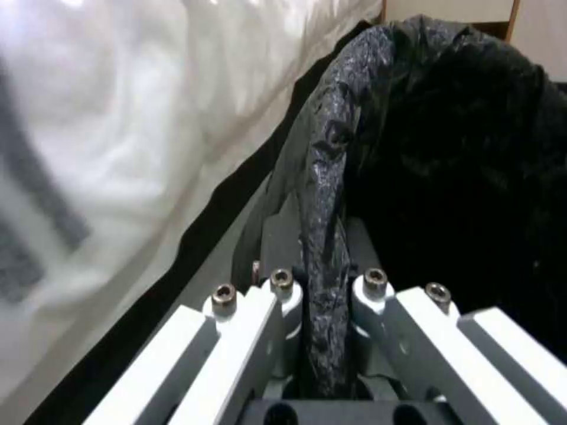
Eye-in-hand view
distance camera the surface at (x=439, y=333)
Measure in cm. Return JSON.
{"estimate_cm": 7.0}
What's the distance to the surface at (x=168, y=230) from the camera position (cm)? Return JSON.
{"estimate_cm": 28.3}
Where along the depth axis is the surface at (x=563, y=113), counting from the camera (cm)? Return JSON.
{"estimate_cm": 15.1}
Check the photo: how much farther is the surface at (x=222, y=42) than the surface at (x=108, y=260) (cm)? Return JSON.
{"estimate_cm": 8.9}
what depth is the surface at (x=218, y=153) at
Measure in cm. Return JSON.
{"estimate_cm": 34.8}
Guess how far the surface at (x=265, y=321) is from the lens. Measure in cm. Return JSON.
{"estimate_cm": 7.8}
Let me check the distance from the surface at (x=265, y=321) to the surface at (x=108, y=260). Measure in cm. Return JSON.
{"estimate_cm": 17.6}
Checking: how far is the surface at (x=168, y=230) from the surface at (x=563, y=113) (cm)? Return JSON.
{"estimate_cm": 29.9}
